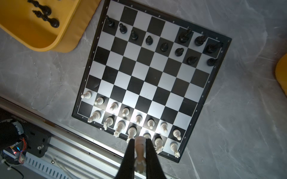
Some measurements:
1. how far away is the surface at (257, 111) from the camera in this shot
Report lengths in inches. Digits only.
9.1
2. Please tell me the depth of the corner square located at (85, 108) as seen from the camera. Report lengths in inches. Digits only.
9.7
3. What's the camera depth reading for the surface at (156, 113), in inches? Digits only.
9.2
